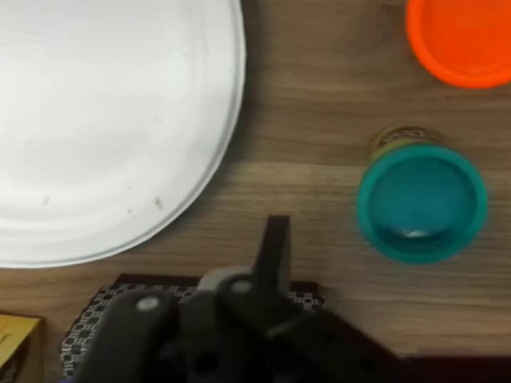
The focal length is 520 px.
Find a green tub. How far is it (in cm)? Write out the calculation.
Location: (422, 202)
Edge pixels: (400, 261), (444, 145)
Size in pixels = sqrt((444 - 400)^2 + (261 - 145)^2) = 124 px
Actual size: about 5.1 cm
Distance from the camera = focal length * actual size / size in pixels = 520 * 5.1 / 124 = 21.4 cm
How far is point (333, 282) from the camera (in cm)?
28.2
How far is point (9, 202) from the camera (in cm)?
26.2
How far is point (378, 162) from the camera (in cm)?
20.2
